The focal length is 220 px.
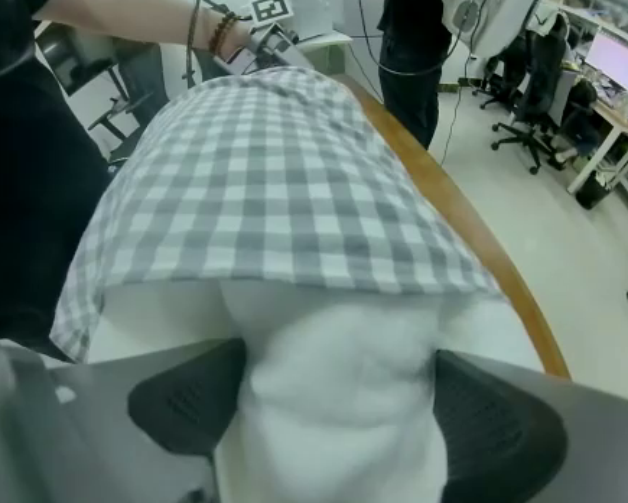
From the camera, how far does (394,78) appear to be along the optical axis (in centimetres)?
68.7

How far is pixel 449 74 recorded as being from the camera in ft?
5.213

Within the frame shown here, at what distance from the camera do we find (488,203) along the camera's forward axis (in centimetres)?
105.2

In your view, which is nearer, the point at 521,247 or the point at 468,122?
the point at 521,247

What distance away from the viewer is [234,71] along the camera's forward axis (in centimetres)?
27.2

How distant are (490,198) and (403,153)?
1141 millimetres

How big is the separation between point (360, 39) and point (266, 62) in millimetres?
1517

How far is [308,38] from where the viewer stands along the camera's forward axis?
2.803 ft

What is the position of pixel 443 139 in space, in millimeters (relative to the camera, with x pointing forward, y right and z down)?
(1369, 971, -853)

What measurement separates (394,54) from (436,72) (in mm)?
198

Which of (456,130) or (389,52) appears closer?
(389,52)

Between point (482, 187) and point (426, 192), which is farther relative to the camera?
point (482, 187)

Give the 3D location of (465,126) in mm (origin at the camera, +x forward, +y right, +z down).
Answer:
(1418, 1253, -1055)

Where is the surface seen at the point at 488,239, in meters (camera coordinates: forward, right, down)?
(0.270, 0.262, -0.016)

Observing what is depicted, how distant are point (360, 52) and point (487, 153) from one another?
1.201 m

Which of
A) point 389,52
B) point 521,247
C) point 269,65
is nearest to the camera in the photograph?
point 269,65

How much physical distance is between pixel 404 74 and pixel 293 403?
0.986 metres

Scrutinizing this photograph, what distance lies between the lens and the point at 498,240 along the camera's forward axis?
3.073 ft

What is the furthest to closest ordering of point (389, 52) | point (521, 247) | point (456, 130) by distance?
point (456, 130) > point (521, 247) > point (389, 52)

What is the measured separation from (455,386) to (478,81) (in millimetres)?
3212

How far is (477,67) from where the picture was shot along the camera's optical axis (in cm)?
157.5

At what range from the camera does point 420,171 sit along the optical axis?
345 millimetres

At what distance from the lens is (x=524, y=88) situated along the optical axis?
83.9 cm
